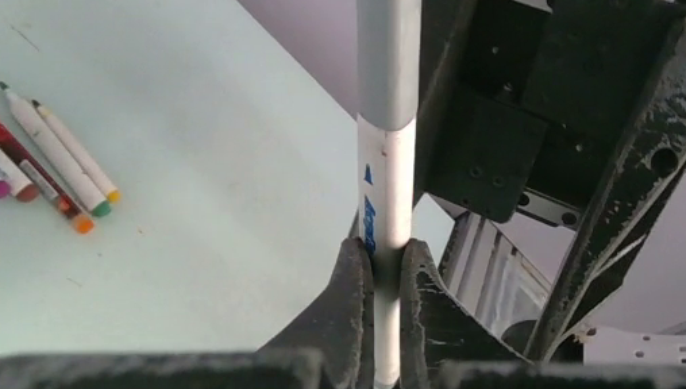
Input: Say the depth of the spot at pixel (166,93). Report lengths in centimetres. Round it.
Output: 50 cm
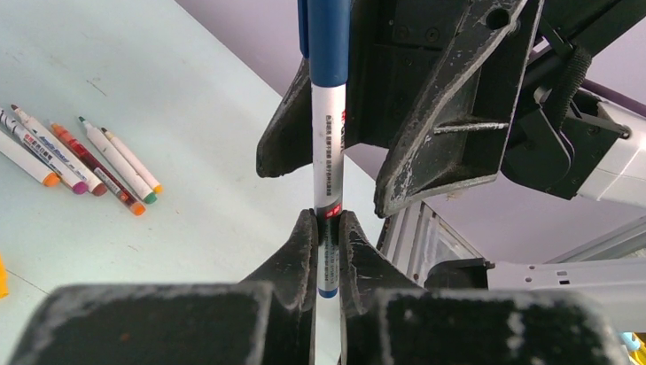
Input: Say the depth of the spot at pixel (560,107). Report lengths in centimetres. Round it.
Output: 22 cm
